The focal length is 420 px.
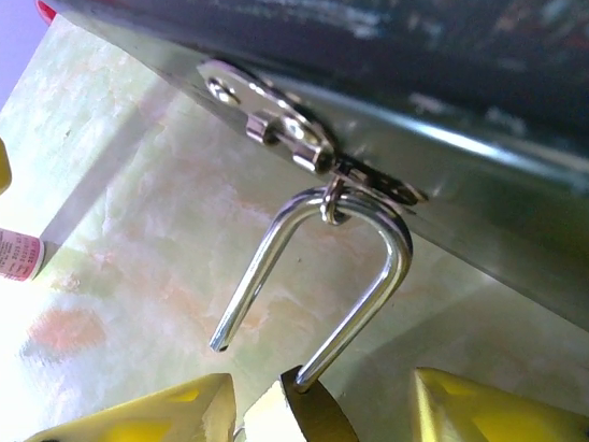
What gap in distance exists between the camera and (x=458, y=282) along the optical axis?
0.10 m

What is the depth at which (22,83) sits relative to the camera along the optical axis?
0.41 m

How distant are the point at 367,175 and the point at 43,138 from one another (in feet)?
1.09

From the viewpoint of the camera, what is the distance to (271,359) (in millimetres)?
131

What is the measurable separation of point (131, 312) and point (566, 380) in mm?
161

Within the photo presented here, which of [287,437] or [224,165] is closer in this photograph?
[287,437]

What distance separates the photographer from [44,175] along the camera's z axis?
29.6 centimetres

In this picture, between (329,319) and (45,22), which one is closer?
(329,319)

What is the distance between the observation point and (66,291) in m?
0.22

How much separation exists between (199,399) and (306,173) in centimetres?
9.0

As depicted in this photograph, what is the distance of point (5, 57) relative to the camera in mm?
467

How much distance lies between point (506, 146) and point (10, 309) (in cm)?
29.6

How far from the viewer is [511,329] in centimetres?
9.3

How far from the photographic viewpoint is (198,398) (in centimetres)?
7.8

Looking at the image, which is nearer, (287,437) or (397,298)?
(287,437)

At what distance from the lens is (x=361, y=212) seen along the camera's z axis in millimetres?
65

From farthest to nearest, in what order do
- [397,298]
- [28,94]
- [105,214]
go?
[28,94] → [105,214] → [397,298]

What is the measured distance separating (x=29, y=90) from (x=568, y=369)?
0.45 m

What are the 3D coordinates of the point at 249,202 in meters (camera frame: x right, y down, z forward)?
(-0.017, -0.007, 0.161)

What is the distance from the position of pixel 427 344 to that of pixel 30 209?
0.29 m

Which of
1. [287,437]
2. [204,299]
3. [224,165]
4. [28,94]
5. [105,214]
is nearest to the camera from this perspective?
[287,437]

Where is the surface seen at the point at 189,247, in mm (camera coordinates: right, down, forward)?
(-43, 11, 174)

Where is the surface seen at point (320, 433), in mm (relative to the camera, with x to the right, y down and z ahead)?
(5, 44, 86)
